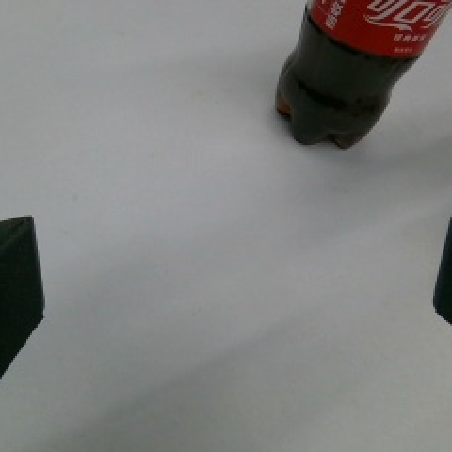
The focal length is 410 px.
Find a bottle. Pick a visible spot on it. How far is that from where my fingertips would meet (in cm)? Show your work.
Where the fingertips would meet: pixel (245, 253), depth ~ 11.4 cm
Bottle: pixel (364, 36), depth ~ 17.9 cm
Forward = object depth - fingertip depth = 17.9 - 11.4 = 6.5 cm
Right of the fingertips ~ 5.8 cm
Down from the fingertips ~ -9.1 cm
Distance = sqrt(forward**2 + right**2 + down**2) = sqrt(6.5**2 + 5.8**2 + (-9.1)**2) = 12.6 cm
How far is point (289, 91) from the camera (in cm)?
22.5
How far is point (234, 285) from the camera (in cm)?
18.2
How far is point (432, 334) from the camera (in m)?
0.18
